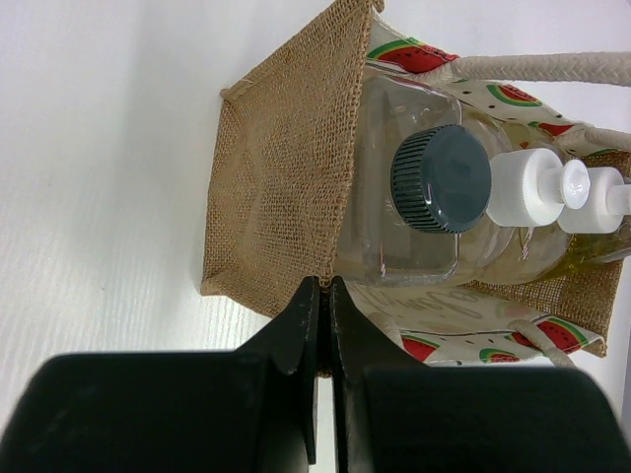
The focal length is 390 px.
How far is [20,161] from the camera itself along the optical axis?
20.7 cm

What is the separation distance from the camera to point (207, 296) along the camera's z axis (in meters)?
0.26

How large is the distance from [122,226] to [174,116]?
0.252 ft

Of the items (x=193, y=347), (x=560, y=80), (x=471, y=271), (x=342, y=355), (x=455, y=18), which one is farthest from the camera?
(x=455, y=18)

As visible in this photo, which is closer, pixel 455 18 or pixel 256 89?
pixel 256 89

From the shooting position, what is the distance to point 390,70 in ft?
0.51

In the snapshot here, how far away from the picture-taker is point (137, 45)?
23.5cm

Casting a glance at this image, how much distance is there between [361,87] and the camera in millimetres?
130

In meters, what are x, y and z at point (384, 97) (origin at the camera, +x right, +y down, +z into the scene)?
(0.022, -0.050, 0.136)

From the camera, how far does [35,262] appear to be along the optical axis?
211mm

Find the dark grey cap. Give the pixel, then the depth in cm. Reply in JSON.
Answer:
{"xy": [441, 179], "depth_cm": 12.2}

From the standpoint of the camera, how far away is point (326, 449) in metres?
0.11

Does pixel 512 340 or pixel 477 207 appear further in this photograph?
pixel 512 340

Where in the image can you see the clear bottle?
(394, 236)

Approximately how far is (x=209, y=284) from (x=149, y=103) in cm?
11.9

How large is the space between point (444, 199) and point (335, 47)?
0.233 ft

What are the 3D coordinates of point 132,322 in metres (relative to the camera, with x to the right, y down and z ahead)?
(-0.116, 0.053, 0.237)

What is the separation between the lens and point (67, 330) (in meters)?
0.22

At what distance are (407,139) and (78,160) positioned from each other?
0.630 ft
